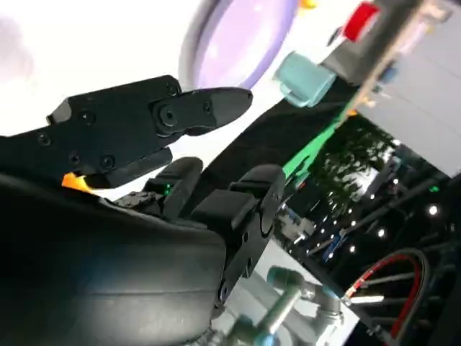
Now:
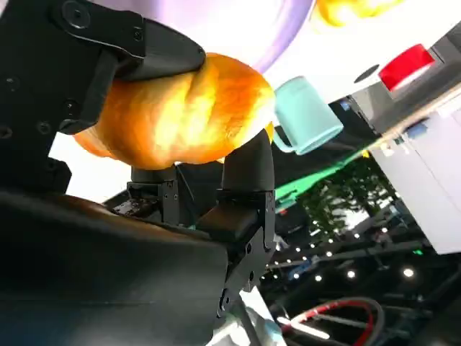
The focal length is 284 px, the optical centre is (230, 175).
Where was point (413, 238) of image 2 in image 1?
[426, 178]
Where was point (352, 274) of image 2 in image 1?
[382, 233]
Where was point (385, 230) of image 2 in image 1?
[396, 181]
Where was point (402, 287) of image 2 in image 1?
[432, 226]
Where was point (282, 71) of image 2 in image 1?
[281, 50]
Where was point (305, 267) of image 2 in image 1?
[335, 243]
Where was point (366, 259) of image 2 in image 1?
[390, 214]
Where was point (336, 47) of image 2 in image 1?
[310, 22]
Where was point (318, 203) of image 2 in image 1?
[326, 177]
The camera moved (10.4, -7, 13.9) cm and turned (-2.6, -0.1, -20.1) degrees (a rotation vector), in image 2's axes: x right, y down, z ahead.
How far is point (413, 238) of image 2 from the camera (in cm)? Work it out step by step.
Same point in image 1: (426, 178)
Lens distortion: small
Without the rotation = (426, 178) rotated by (2.6, 0.1, 20.1) degrees = (415, 232)
Parallax in y = 232 - 238 = -6 px, too small to triangulate
Depth ≈ 444.8 cm
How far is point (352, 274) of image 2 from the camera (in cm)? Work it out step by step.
Same point in image 1: (382, 233)
Lens distortion: small
Without the rotation = (382, 233) rotated by (2.6, 0.1, 20.1) degrees = (354, 268)
Parallax in y = 268 - 274 = -6 px, too small to triangulate
Depth ≈ 499.1 cm
